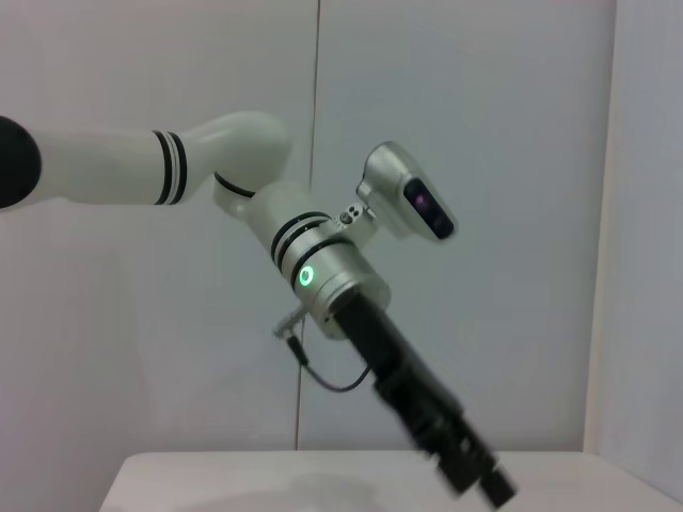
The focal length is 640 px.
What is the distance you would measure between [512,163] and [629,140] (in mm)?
127

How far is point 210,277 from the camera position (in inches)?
26.87

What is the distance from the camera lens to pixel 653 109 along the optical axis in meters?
0.68

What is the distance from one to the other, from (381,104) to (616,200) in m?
0.29

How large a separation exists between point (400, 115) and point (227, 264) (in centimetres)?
24.4

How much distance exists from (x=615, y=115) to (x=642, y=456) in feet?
1.22

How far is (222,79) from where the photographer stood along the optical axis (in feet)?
2.17

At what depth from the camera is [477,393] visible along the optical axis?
744 millimetres

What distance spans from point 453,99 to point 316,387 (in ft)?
1.15

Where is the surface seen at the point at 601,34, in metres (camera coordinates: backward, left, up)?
(-0.734, -0.284, 0.251)

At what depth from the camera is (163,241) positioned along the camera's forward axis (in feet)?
2.20

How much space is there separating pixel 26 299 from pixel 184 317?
15.4cm

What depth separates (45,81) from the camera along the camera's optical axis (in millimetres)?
635

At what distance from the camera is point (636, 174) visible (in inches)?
27.79

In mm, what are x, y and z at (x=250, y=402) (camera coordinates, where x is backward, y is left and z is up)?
(-699, 106, -157)

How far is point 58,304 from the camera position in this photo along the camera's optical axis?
65.8 cm

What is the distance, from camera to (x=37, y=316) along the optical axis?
2.151 ft

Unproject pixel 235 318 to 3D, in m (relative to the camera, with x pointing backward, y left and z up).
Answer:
(-0.690, 0.121, -0.065)
